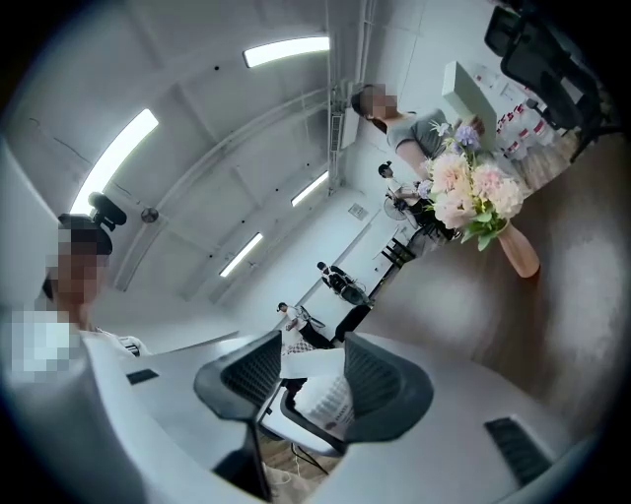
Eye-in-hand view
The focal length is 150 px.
Find the depth of pixel 324,219. Answer in meters. Format: JSON
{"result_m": 4.13}

What depth would a depth sensor at the camera report for pixel 344,189, in meters? Format: JSON
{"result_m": 4.36}

Looking at this photo, what's the depth of pixel 338,126, in meters? Format: JSON
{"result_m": 2.28}

Tell me the distance from the camera to pixel 245,276. Answer in meters. Format: JSON
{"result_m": 3.65}

How far away from the viewer does pixel 364,166 sit, in meters? Format: JSON
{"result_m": 3.49}

Say the depth of pixel 402,230. Answer in meters. Format: JSON
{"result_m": 4.01}

Can you tell how far pixel 280,150 is from the camera, in meters? Format: JSON
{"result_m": 2.40}

